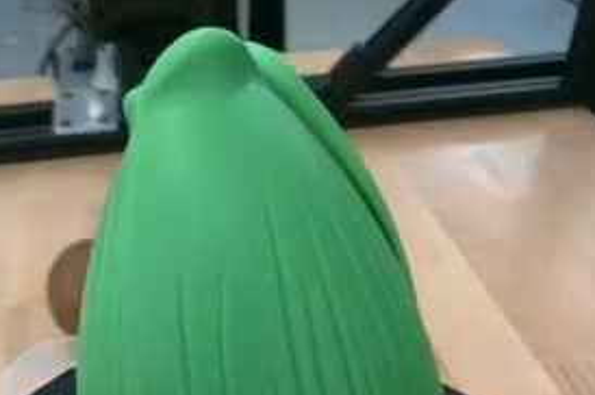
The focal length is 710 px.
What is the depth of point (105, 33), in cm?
52.2
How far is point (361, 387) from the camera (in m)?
0.072
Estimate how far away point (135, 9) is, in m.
0.495
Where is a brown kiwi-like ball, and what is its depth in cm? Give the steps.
Pixel: (64, 294)
Endpoints: (59, 327), (73, 244)
Size in pixels = sqrt((73 - 59)^2 + (327 - 244)^2) = 84 px
Actual size: about 4.6 cm
Distance = focal length * actual size / size in pixels = 710 * 4.6 / 84 = 38.9 cm
